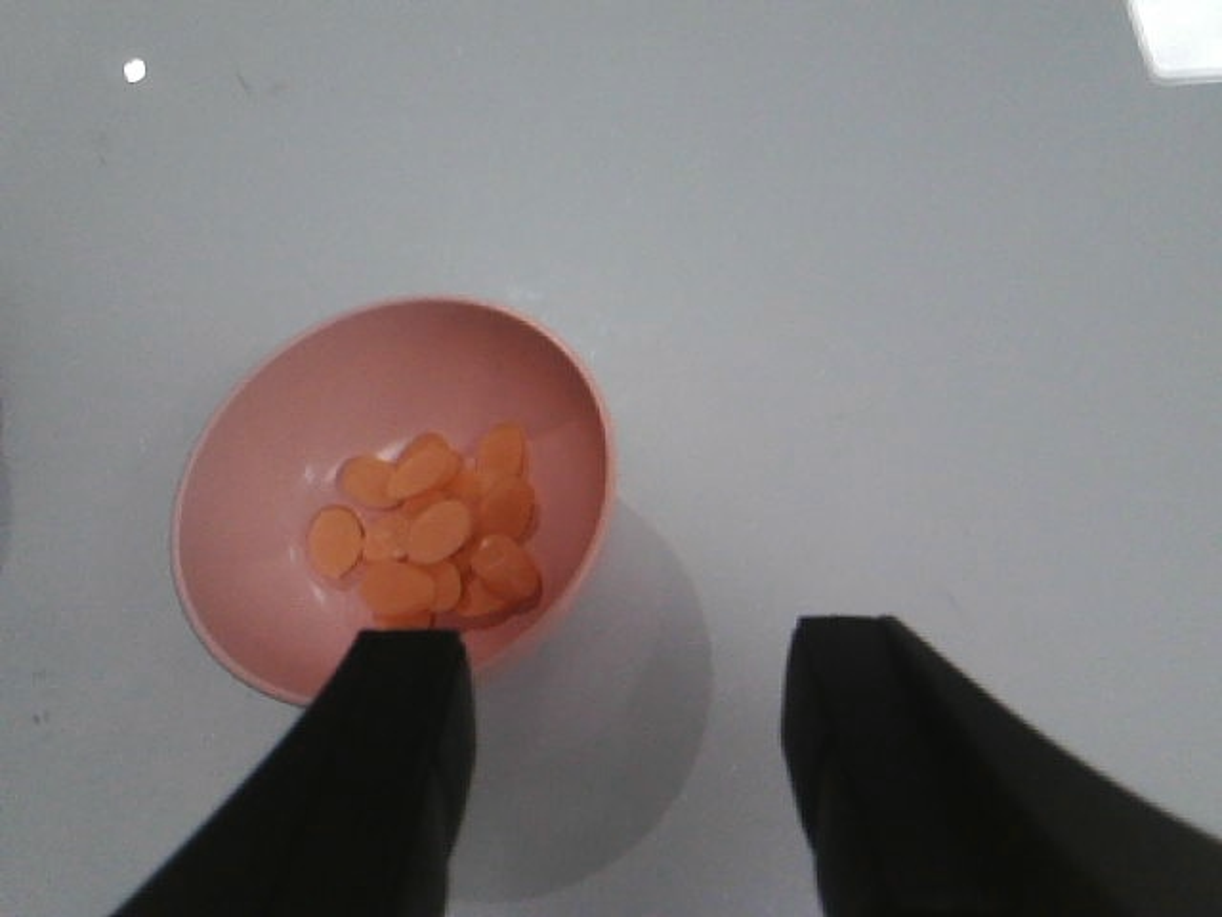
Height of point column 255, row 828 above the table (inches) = 9
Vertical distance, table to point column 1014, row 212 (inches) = 0
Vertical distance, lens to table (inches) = 12
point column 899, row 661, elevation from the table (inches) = 8
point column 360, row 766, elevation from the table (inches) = 8
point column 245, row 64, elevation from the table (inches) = 0
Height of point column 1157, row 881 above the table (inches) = 9
